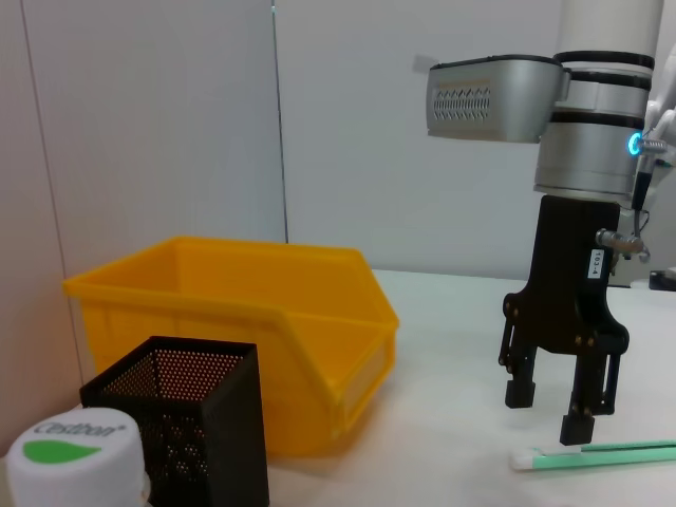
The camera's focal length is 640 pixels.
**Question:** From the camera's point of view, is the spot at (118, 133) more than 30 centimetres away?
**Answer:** yes

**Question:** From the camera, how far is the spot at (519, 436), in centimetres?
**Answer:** 47.9 centimetres

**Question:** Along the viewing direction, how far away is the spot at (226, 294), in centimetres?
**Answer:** 57.9 centimetres

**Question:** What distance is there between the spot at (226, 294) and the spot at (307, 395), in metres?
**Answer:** 0.182 metres

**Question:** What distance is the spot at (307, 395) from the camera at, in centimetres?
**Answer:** 42.6 centimetres

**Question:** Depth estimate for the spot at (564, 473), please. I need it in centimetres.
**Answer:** 43.5 centimetres

